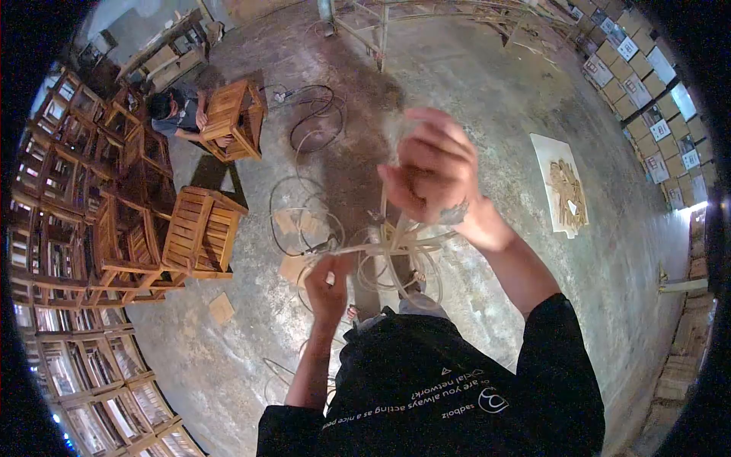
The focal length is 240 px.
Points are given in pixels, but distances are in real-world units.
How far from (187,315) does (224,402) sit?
27.84 inches

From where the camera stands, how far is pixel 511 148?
1.606 meters

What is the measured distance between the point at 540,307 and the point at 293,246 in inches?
55.33

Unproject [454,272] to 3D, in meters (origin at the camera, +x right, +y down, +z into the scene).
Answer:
(0.583, 0.215, 1.443)

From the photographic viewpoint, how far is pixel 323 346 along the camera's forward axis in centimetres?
36.6

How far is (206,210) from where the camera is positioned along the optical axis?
105.6 cm

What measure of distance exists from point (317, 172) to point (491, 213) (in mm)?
1446

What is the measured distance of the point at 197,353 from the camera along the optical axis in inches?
49.50

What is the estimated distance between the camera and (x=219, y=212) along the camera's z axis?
4.525 ft

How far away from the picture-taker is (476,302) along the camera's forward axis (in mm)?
1383

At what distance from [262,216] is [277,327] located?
0.750m

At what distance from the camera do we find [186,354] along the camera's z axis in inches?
48.25

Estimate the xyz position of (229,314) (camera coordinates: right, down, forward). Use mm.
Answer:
(-933, 515, 1359)

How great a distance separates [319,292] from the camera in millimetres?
367

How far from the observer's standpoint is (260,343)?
133.9 cm

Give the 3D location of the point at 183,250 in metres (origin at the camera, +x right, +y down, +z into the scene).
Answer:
(-1.019, 0.062, 1.021)
